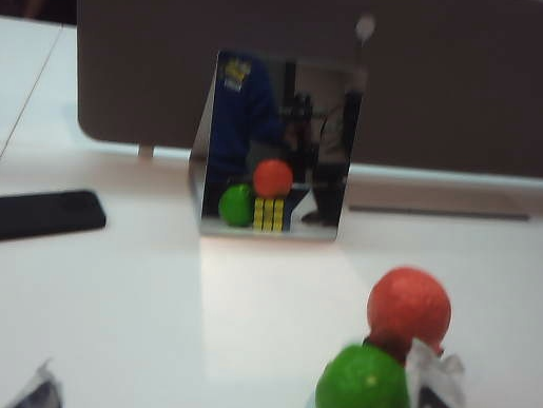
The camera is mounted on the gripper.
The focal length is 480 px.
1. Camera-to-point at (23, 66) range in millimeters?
It's about 1014 mm away.
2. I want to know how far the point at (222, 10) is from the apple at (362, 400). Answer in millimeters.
543 mm or so.
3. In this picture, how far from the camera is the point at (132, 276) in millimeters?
It's 537 mm away.
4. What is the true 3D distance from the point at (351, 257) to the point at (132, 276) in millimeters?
Approximately 292 mm.
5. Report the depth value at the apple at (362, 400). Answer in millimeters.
373 mm, roughly.
